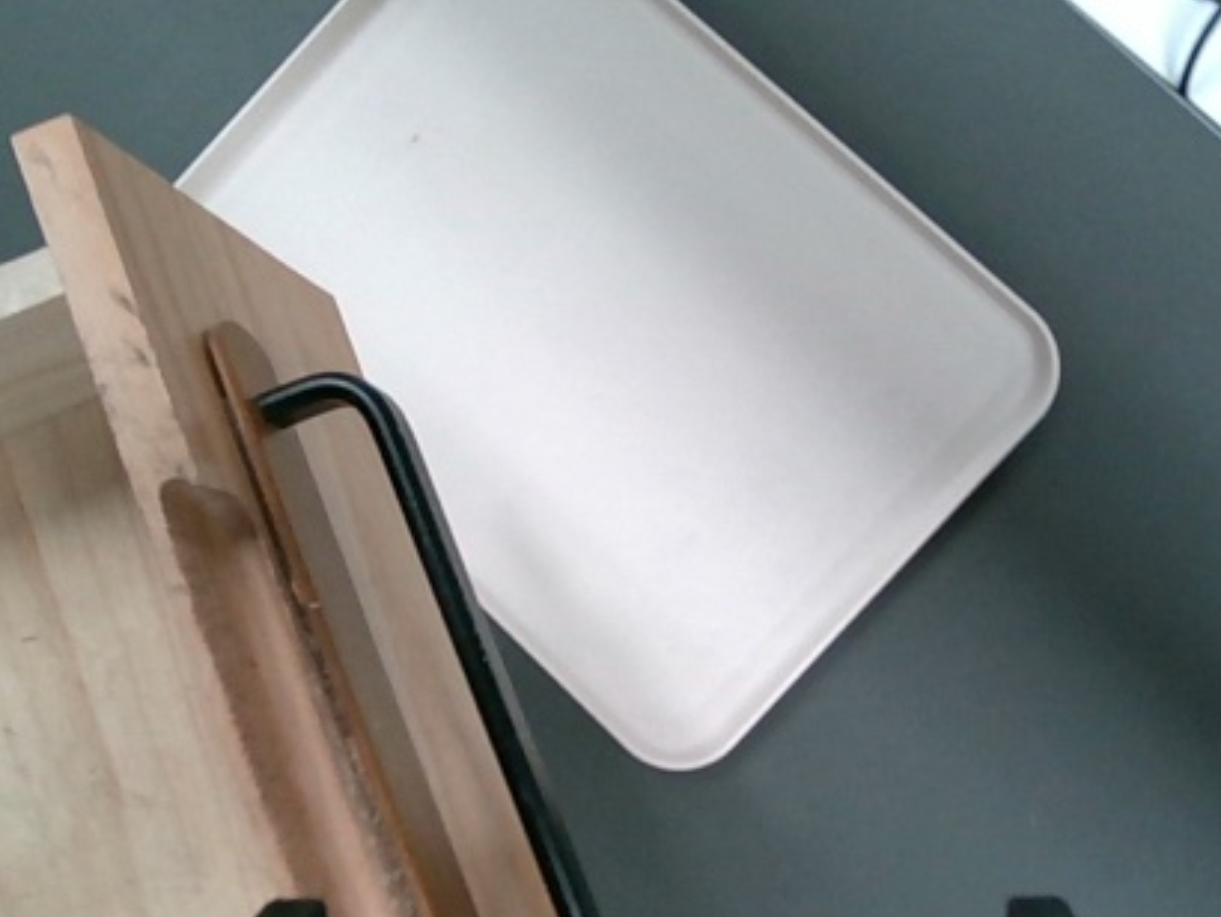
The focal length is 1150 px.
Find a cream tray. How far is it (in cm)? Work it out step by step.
Pixel: (629, 317)
Edge pixels: (306, 39), (886, 582)
Apparent span = sqrt((886 - 306)^2 + (582 - 39)^2) = 795 px
True span ≈ 38.4 cm
Depth = focal length * true span / apparent span = 1150 * 38.4 / 795 = 55.5 cm
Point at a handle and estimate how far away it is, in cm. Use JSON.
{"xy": [480, 665], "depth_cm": 26.5}
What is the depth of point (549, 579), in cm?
53.9
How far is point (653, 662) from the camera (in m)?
0.53
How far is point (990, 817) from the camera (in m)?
0.52
